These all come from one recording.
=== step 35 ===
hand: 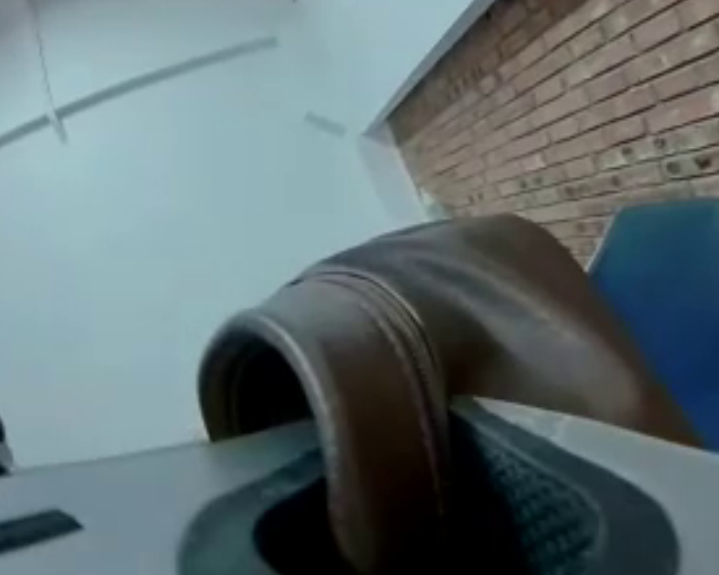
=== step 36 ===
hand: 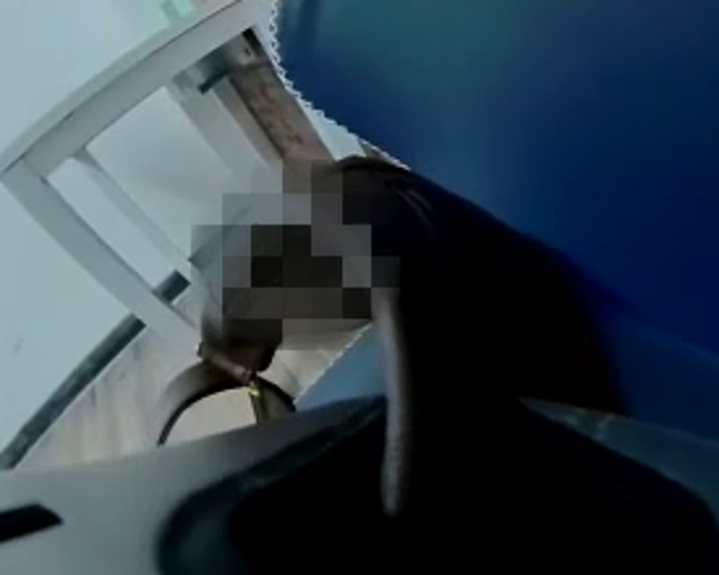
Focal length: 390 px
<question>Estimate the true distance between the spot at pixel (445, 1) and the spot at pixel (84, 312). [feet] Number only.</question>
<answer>5.8</answer>
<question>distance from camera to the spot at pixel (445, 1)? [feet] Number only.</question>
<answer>0.5</answer>
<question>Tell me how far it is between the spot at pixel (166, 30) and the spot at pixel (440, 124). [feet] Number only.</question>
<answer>1.9</answer>
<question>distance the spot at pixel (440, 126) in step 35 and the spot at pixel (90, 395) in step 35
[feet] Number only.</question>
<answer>6.6</answer>
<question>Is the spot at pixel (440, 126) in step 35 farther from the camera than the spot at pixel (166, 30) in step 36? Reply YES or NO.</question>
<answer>YES</answer>
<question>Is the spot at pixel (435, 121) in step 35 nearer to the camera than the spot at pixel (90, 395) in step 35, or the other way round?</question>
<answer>spot at pixel (435, 121) in step 35</answer>
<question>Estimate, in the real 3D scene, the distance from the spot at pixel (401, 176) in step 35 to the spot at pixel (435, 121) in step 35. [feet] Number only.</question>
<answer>1.7</answer>
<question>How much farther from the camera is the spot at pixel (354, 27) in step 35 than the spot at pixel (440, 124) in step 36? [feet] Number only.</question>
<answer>4.0</answer>
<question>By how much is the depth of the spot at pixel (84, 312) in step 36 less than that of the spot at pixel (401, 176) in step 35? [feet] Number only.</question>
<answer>1.6</answer>
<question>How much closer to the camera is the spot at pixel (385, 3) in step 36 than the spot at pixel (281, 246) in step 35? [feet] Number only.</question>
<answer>5.8</answer>
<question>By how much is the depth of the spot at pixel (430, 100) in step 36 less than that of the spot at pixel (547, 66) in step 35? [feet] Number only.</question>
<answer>2.1</answer>
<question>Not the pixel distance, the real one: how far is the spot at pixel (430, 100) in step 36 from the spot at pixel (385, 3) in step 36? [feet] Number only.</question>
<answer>0.2</answer>
